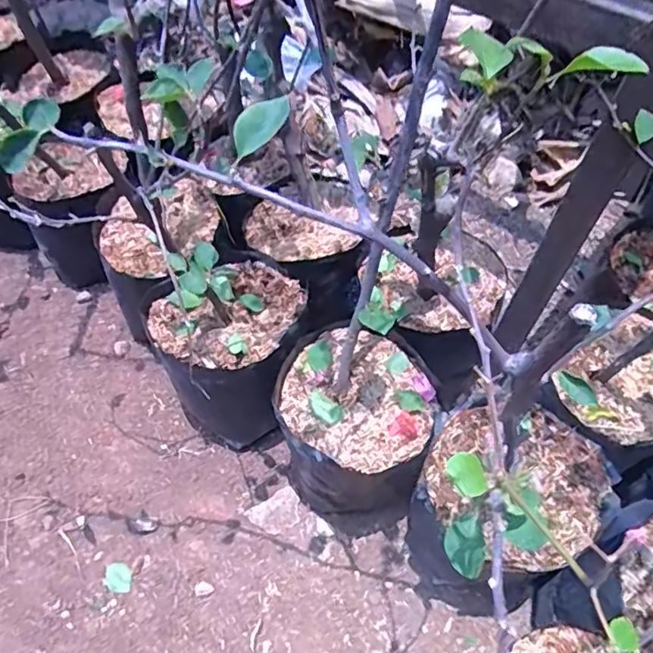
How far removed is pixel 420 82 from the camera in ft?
1.232

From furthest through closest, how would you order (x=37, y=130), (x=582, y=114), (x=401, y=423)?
1. (x=582, y=114)
2. (x=401, y=423)
3. (x=37, y=130)

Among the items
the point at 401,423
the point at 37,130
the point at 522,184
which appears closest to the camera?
the point at 37,130

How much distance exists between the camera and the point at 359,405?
21.47 inches

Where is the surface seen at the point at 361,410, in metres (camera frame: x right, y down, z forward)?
(0.035, 0.082, 0.542)

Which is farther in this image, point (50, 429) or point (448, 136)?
point (448, 136)

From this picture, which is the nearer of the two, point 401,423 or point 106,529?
point 401,423

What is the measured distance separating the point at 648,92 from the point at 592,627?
0.390 metres

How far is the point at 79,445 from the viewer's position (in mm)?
665

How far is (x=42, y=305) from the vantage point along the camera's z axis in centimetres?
78.6

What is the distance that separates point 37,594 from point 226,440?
0.245 m

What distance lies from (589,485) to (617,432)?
56 millimetres

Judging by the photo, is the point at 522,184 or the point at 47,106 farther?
the point at 522,184

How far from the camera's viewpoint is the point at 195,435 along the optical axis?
67.7cm

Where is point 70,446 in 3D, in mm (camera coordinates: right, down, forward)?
(-308, 144, 664)

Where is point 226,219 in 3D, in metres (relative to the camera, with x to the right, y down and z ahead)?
(-0.120, -0.129, 0.668)

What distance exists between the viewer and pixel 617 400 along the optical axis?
0.522 meters

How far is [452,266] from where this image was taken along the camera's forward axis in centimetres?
59.8

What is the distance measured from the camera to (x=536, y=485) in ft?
1.563

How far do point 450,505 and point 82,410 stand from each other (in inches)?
18.56

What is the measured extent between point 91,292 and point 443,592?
60.7cm

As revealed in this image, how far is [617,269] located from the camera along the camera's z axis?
0.615 metres

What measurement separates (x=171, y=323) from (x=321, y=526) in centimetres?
27.8
